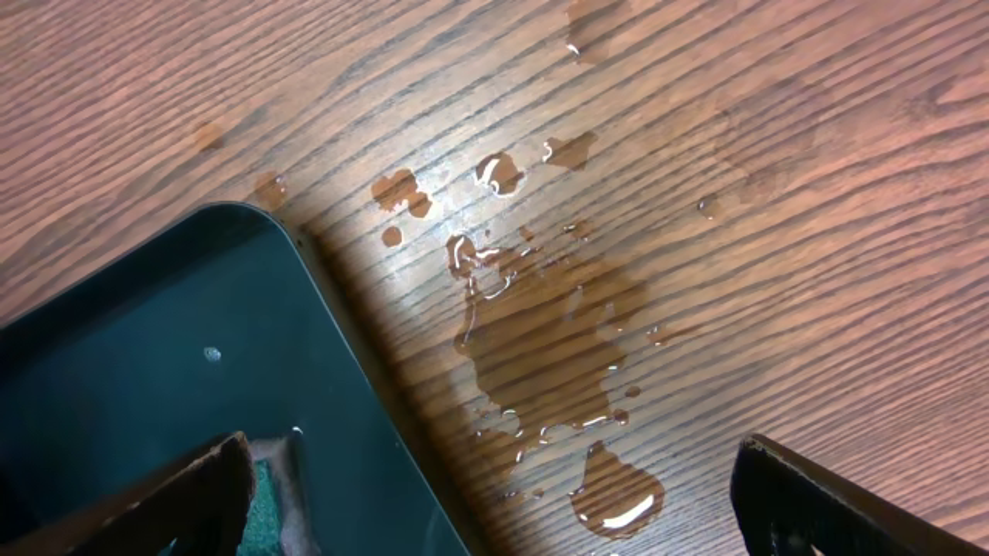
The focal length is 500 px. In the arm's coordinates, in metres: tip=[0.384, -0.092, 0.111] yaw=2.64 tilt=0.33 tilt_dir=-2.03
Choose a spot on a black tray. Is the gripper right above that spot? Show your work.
Black tray: pixel (118, 396)
Where the gripper would land: (495, 331)
Error right in the image ≈ -0.164 m
Error up in the image ≈ -0.030 m
Image right, in the arm's axes = (cos(yaw), sin(yaw)) = (cos(2.64), sin(2.64)) = (-0.877, 0.481)
Image up, in the arm's axes = (-sin(yaw), cos(yaw)) = (-0.481, -0.877)
Move = error right × image right + error up × image up = -0.164 × (-0.877, 0.481) + (-0.030) × (-0.481, -0.877) = (0.158, -0.053) m
Goal = tip + move = (0.384, -0.092) + (0.158, -0.053) = (0.542, -0.145) m
Distance to move = √(0.158² + (-0.053)²) = 0.167 m
Lined up (within 0.02 m)? 0.167 ≥ 0.02, so no
